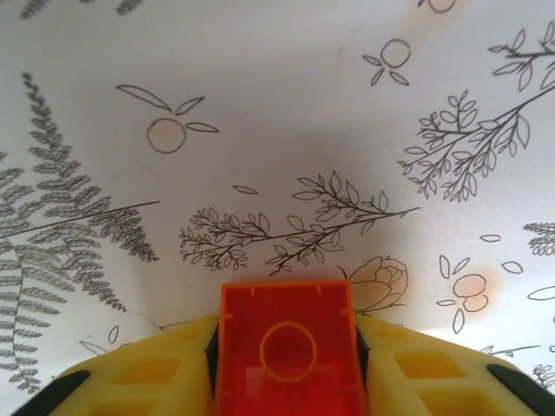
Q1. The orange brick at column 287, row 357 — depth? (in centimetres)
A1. 7.9cm.

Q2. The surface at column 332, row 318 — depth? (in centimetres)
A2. 8.0cm.

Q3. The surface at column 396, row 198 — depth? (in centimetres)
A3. 8.2cm.

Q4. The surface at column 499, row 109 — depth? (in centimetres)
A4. 7.4cm.

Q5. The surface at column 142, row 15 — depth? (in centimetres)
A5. 6.6cm.

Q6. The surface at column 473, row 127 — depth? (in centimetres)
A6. 7.6cm.

